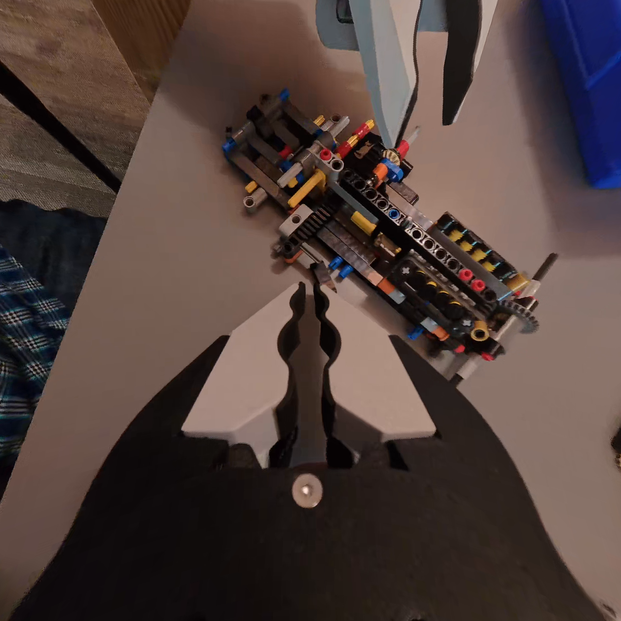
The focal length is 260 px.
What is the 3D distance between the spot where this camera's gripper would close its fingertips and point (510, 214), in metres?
0.149

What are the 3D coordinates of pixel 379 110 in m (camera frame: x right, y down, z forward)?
(0.033, -0.096, 0.125)

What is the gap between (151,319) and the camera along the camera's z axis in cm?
15.4

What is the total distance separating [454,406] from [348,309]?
5.2cm

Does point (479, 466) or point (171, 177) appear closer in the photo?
point (479, 466)

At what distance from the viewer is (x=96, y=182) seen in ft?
3.147

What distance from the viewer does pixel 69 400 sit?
0.144 meters

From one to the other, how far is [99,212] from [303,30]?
3.531 feet

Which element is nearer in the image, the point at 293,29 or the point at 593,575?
the point at 593,575

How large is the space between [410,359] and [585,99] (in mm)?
237

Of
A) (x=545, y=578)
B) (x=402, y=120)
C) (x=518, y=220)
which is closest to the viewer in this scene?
(x=545, y=578)

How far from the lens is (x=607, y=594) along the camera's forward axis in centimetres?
14.2

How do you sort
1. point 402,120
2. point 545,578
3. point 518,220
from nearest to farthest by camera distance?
1. point 545,578
2. point 402,120
3. point 518,220

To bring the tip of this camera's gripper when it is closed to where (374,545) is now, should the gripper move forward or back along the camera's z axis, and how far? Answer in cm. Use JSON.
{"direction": "back", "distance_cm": 11.0}

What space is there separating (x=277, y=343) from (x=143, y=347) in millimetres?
105

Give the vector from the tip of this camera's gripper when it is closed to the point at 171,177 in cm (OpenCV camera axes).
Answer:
(-9.1, -7.1, 1.7)

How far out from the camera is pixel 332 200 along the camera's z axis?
15.8cm

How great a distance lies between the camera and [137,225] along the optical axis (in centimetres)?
16.2

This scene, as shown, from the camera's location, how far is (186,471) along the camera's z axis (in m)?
0.056

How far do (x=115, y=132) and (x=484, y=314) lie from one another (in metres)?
1.371

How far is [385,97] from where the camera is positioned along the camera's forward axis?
119 mm

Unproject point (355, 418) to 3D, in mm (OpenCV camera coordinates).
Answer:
(12, 28, 67)

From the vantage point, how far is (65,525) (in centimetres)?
13.3

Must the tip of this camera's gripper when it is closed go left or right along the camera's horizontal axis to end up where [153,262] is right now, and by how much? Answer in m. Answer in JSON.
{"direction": "left", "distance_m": 0.096}

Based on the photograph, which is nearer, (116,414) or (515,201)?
(116,414)

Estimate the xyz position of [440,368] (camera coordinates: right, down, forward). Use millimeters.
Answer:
(79, 36, 159)

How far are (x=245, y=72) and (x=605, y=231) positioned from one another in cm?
27.6
